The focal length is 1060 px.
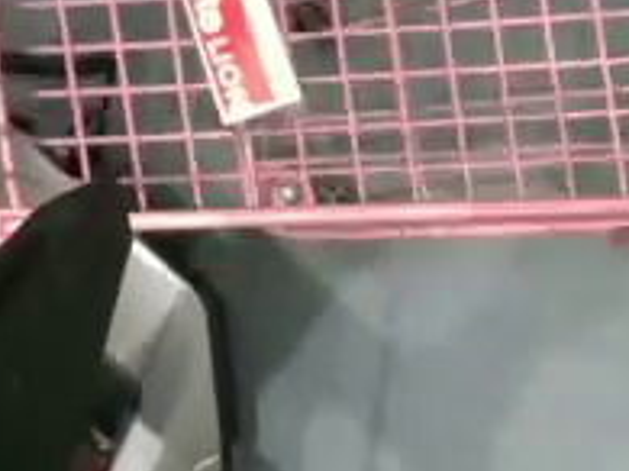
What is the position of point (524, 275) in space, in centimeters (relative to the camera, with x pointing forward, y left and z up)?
(102.9, -20.9, -4.1)

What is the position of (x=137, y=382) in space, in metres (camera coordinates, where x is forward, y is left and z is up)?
(0.871, 0.140, -0.120)

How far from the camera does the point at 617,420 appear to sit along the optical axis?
3.335ft

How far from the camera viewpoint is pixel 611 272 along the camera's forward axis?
1.02 meters

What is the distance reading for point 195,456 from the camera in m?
0.88

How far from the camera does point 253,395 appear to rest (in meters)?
1.07

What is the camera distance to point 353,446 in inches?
41.65

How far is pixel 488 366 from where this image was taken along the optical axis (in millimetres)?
1035

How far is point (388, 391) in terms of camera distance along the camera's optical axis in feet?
3.45

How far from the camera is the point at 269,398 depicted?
1068mm

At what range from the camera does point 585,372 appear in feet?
3.35

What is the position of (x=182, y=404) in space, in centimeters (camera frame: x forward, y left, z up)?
(86.7, 10.4, -13.8)
